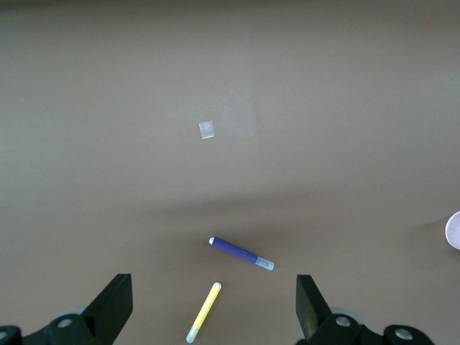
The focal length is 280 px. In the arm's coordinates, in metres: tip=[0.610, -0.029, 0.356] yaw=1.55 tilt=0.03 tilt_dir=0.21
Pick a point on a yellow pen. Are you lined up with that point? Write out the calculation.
Yellow pen: pixel (216, 287)
Going straight down, the gripper lands at: (225, 186)
Error right in the picture ≈ -0.022 m
Error up in the picture ≈ -0.194 m
Picture right, in the arm's axes = (cos(yaw), sin(yaw)) = (cos(1.55), sin(1.55)) = (0.021, 1.000)
Picture up, in the arm's axes = (-sin(yaw), cos(yaw)) = (-1.000, 0.021)
Move = error right · picture right + error up · picture up = -0.022 · (0.021, 1.000) + (-0.194) · (-1.000, 0.021) = (0.194, -0.026) m
Target = tip + move = (0.610, -0.029) + (0.194, -0.026) = (0.804, -0.055) m
Distance to move = √(0.194² + (-0.026)²) = 0.196 m
Lined up (within 0.02 m)? 0.196 ≥ 0.02, so no
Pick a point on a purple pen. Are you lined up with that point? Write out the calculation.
Purple pen: pixel (216, 242)
Going straight down, the gripper lands at: (225, 186)
Error right in the picture ≈ -0.020 m
Error up in the picture ≈ -0.103 m
Picture right, in the arm's axes = (cos(yaw), sin(yaw)) = (cos(1.55), sin(1.55)) = (0.021, 1.000)
Picture up, in the arm's axes = (-sin(yaw), cos(yaw)) = (-1.000, 0.021)
Move = error right · picture right + error up · picture up = -0.020 · (0.021, 1.000) + (-0.103) · (-1.000, 0.021) = (0.103, -0.022) m
Target = tip + move = (0.610, -0.029) + (0.103, -0.022) = (0.713, -0.051) m
Distance to move = √(0.103² + (-0.022)²) = 0.105 m
Lined up (within 0.02 m)? 0.105 ≥ 0.02, so no
